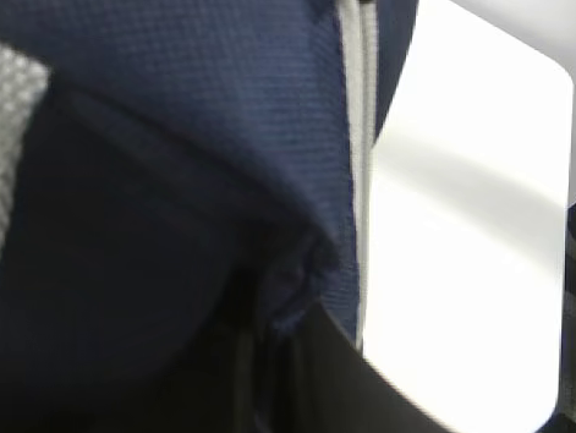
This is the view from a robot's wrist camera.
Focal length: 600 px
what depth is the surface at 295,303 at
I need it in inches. 4.0 inches.
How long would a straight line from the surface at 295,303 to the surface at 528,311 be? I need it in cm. 33.3 centimeters.
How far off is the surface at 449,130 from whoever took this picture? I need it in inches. 19.4 inches.
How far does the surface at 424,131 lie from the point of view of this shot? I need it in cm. 48.0 centimeters.
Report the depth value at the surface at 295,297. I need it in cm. 10.3 centimeters.
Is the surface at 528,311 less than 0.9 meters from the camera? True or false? True.
